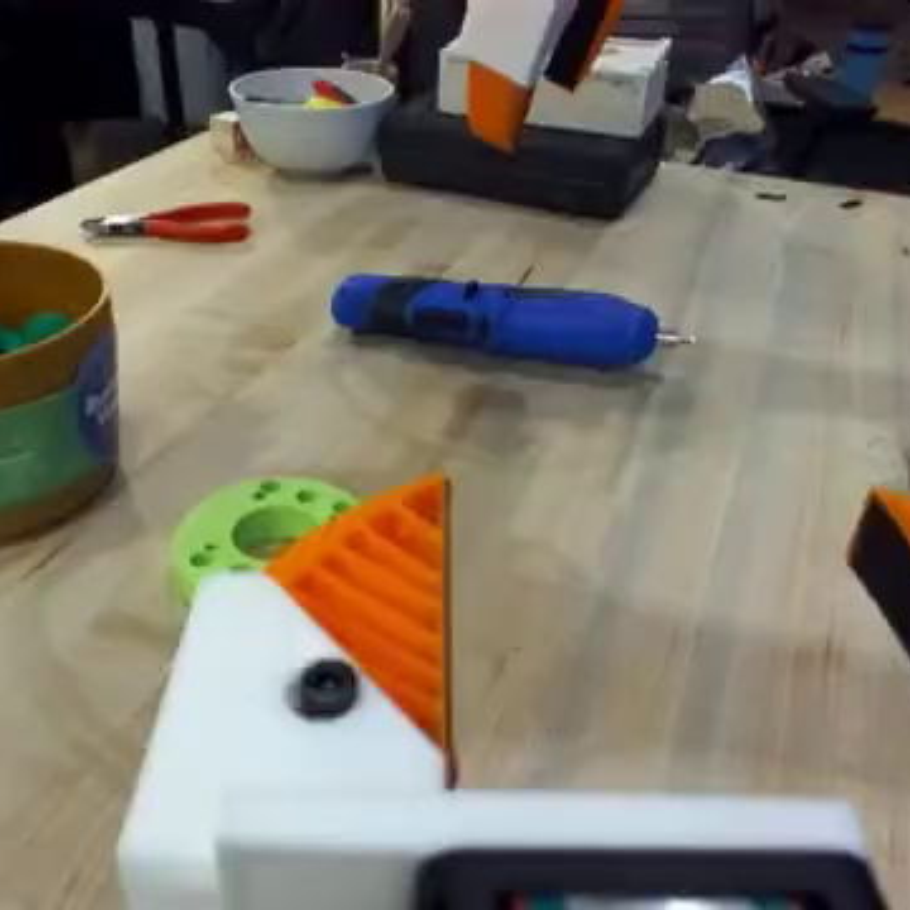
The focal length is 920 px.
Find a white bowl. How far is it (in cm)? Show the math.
Pixel: (309, 115)
Edges: (238, 121), (377, 121)
Size in the image = 377 − 238 = 139 px
True size ≈ 12.4 cm
Depth = focal length × true size ÷ size in the image = 920 × 12.4 ÷ 139 = 82.1 cm
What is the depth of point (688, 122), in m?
1.499
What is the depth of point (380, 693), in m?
0.138
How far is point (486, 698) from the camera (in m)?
0.363
